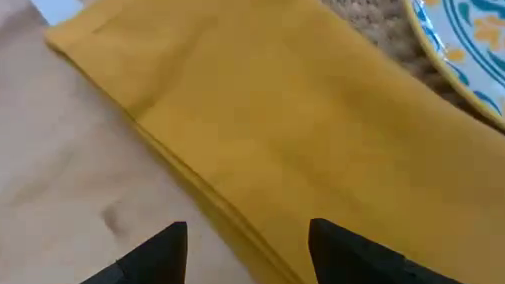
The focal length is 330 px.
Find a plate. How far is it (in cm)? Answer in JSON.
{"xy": [474, 29], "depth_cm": 15.5}
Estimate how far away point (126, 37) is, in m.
0.159
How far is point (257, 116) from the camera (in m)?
0.149
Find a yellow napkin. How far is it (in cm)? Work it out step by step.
Pixel: (299, 133)
Opposite edges: (218, 228), (401, 70)
Span in pixels = √((401 − 218)² + (228 − 70)²) = 242 px
Physical span ≈ 10.8 cm
Depth = focal length × physical span ÷ span in pixels = 330 × 10.8 ÷ 242 = 14.7 cm
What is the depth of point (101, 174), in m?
0.160
